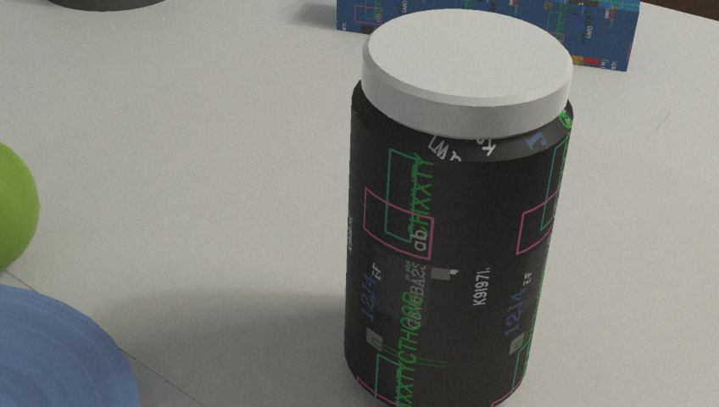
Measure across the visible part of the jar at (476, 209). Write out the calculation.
Real size ≈ 7.2 cm
Opposite edges: (349, 205), (555, 212)
Size in the image = sqrt((555 - 349)^2 + (212 - 205)^2) = 206 px
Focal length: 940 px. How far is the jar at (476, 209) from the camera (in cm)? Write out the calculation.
Depth = focal length * real size / size in the image = 940 * 7.2 / 206 = 32.9 cm
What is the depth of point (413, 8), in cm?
63.1
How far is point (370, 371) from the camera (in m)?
0.361
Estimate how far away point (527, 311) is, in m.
0.346
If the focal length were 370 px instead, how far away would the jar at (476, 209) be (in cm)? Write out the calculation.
Depth = focal length * real size / size in the image = 370 * 7.2 / 206 = 12.9 cm
